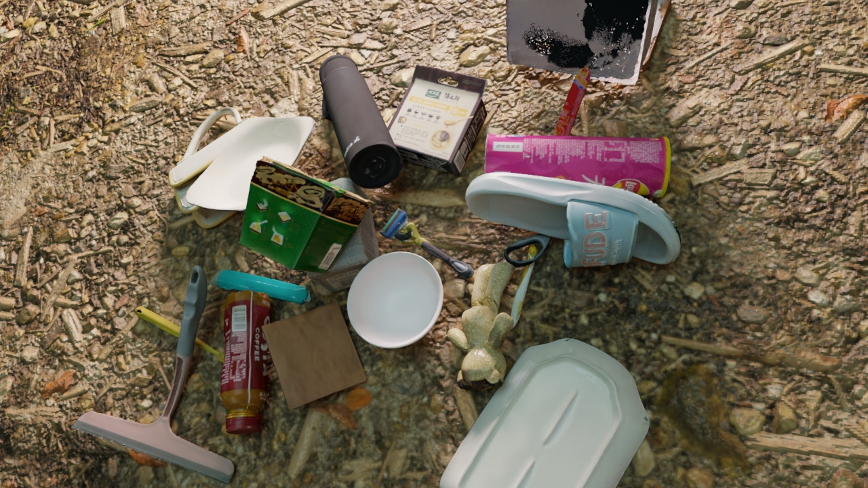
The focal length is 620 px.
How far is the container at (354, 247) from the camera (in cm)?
80.2
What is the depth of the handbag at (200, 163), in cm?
93.1
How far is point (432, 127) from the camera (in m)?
0.82
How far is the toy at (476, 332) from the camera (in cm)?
72.6
